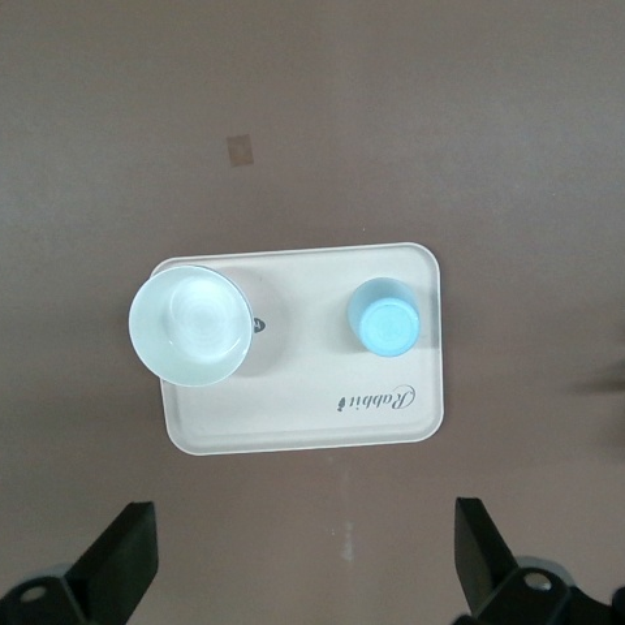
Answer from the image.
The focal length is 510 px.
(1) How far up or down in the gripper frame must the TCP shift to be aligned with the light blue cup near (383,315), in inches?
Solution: 1.5 inches up
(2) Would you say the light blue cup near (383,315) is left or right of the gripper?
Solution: right
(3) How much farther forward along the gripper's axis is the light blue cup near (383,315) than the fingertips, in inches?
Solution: ~11.7 inches
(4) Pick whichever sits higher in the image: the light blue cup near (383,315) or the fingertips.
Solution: the light blue cup near (383,315)
